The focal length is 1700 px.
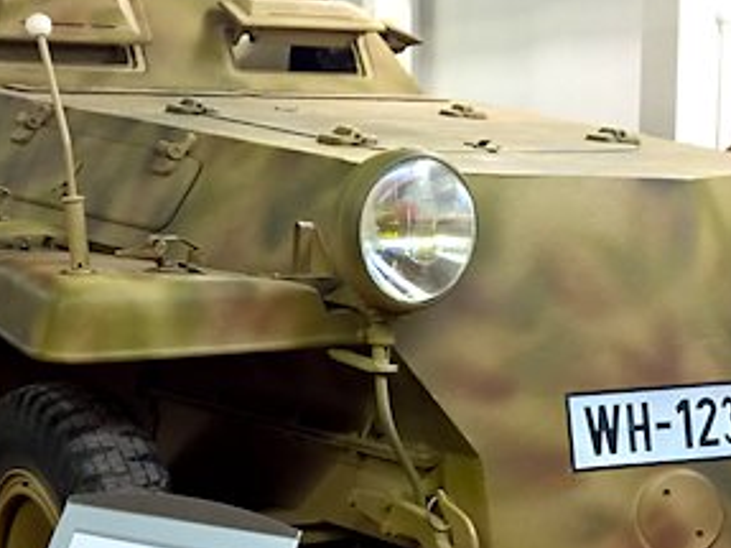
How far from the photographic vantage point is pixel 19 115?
14.3ft

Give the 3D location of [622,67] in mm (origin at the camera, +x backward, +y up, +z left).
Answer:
(-8013, 960, -1197)

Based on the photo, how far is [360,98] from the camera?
494 cm

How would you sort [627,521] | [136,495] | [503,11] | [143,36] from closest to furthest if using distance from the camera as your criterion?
[136,495] < [627,521] < [143,36] < [503,11]

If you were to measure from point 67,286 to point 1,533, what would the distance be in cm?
77

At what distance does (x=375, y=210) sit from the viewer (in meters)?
2.92

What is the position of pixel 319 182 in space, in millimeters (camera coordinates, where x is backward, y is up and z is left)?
(-3381, 182, 91)

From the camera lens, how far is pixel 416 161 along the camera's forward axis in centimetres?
294

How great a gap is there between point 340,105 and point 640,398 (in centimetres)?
168

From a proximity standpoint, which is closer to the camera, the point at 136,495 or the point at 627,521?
the point at 136,495

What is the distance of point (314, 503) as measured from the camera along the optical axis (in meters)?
3.49

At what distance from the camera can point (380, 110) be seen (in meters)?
4.52

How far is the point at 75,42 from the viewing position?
185 inches

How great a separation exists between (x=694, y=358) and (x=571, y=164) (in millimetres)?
490

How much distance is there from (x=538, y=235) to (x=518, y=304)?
0.47 feet

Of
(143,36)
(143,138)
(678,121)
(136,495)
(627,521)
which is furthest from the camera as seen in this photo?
(678,121)

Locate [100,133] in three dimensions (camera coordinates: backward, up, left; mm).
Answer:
(-4064, 335, 634)

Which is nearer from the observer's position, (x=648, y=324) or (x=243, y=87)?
(x=648, y=324)

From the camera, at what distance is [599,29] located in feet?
26.9

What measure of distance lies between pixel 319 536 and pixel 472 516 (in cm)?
43

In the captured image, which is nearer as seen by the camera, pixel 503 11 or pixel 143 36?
pixel 143 36

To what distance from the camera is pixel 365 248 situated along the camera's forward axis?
9.56 ft

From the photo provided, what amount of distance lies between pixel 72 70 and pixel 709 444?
223cm
